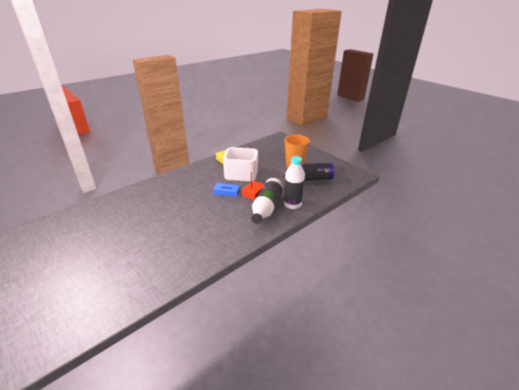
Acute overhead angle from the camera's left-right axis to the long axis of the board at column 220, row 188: 10 deg
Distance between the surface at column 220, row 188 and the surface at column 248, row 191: 4 inches
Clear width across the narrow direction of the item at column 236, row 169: 3 inches
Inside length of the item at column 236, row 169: 4 inches
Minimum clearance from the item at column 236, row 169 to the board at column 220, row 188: 2 inches
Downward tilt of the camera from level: 35 deg
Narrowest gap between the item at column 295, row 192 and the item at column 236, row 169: 6 inches
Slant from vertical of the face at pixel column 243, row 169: 0 deg
